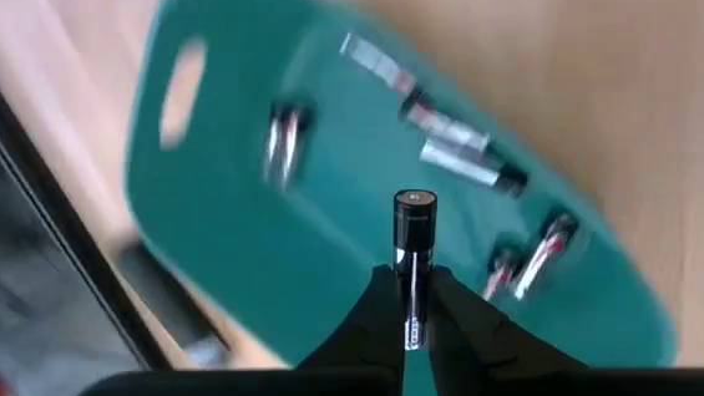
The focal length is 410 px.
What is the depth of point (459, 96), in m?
0.18
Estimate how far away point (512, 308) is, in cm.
21.7
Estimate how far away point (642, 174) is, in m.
0.17
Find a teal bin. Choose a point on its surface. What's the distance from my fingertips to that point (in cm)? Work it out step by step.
Where the fingertips would meet: at (418, 291), depth ~ 11.0 cm
Teal bin: at (279, 249), depth ~ 23.1 cm
Ahead = object depth - fingertip depth = 23.1 - 11.0 = 12.1 cm
Right of the fingertips ~ -6.8 cm
Down from the fingertips ~ -0.3 cm
Distance = sqrt(ahead**2 + right**2 + down**2) = sqrt(12.1**2 + (-6.8)**2 + (-0.3)**2) = 13.9 cm
